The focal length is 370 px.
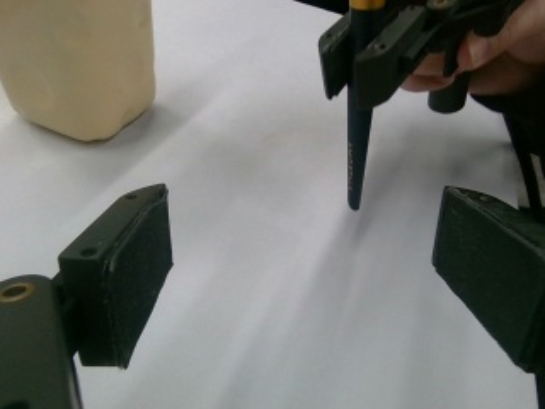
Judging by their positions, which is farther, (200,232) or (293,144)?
(293,144)

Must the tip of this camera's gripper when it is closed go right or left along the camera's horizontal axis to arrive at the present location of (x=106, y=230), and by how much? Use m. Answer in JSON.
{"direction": "left", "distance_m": 0.042}

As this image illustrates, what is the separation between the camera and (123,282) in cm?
7.3

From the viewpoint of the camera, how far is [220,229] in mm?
231

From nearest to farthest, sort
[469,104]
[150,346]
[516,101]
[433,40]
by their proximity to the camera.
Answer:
[433,40] < [150,346] < [516,101] < [469,104]

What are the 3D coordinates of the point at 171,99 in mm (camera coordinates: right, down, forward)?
(-87, -90, 315)

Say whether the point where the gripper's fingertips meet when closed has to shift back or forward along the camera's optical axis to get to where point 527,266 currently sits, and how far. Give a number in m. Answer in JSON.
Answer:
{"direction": "back", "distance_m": 0.037}

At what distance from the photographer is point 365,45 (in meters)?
0.14

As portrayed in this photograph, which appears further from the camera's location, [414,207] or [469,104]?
[469,104]

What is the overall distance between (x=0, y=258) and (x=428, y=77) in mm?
260

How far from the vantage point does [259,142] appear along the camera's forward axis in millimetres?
295

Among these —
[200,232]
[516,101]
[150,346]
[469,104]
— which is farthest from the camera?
[469,104]

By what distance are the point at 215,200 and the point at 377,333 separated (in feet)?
0.42

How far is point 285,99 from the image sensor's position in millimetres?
342

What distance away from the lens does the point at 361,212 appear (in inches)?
10.25

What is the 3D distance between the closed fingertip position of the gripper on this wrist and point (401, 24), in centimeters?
8.5

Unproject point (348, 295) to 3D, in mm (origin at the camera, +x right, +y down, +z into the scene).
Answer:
(44, 52, 213)

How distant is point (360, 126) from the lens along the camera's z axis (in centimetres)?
16.3

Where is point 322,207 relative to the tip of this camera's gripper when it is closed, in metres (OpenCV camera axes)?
(0.027, 0.000, 0.146)

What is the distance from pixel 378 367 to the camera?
0.19 metres

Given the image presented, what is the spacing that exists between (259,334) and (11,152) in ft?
0.68

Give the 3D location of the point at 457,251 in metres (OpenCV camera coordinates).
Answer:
(0.048, 0.012, 0.096)

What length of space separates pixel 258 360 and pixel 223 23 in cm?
38.4

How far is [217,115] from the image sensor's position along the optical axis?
31.0 centimetres

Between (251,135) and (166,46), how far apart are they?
15.8 cm

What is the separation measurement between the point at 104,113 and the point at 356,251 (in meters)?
0.19
